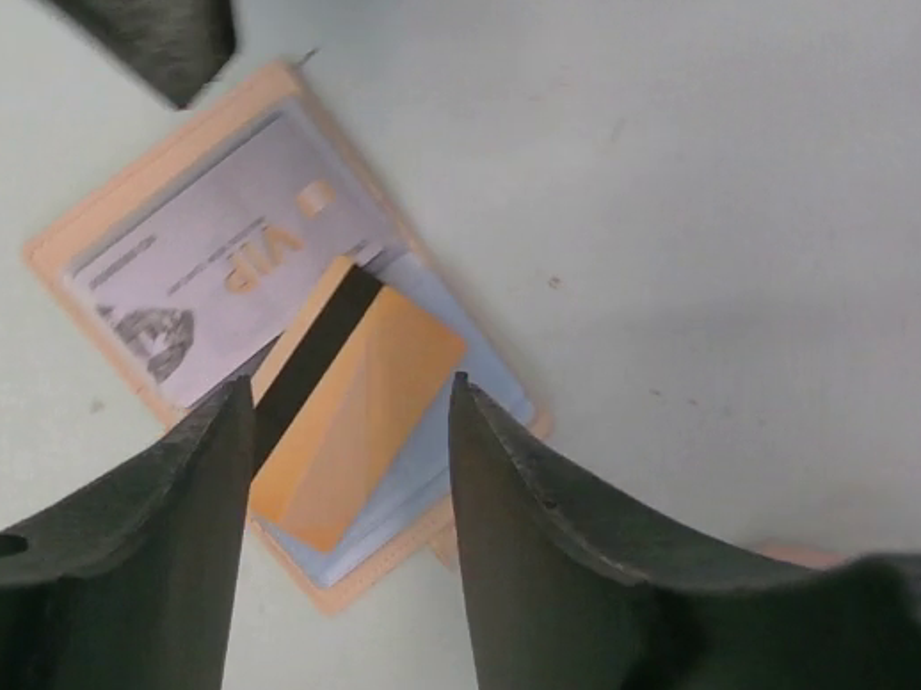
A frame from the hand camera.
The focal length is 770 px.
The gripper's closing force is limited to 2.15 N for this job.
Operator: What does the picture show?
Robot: A gripper's dark fingers are over an orange card with a black stripe, which lies on a tan-edged holder with a grey VIP card on a pale surface.
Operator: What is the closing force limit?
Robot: The closing force limit is 2.15 N.
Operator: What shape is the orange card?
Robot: A flat rectangle.
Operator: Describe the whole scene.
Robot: A tan-edged holder lies at an angle on a pale, slightly marked surface, with a grey card reading VIP in it and an orange card with a black stripe on top. Two dark gripper fingers reach in from the bottom, and another dark pointed object pokes in at the top left. The right side of the surface is mostly bare.
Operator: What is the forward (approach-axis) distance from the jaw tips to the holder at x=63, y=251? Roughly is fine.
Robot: 9 cm
